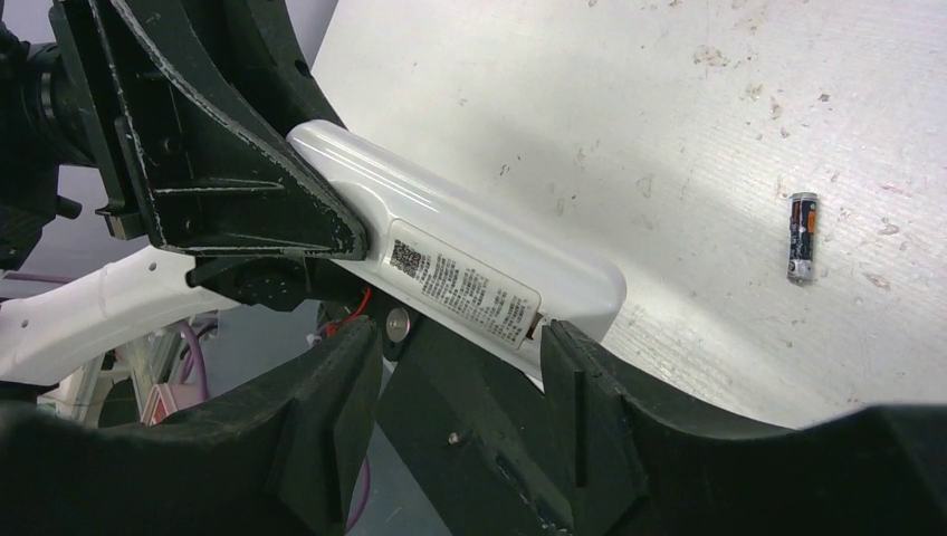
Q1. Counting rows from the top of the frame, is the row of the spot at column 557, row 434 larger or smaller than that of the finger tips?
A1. larger

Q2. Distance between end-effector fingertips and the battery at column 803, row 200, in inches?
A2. 7.4 inches

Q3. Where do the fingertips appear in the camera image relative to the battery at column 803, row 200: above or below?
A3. below

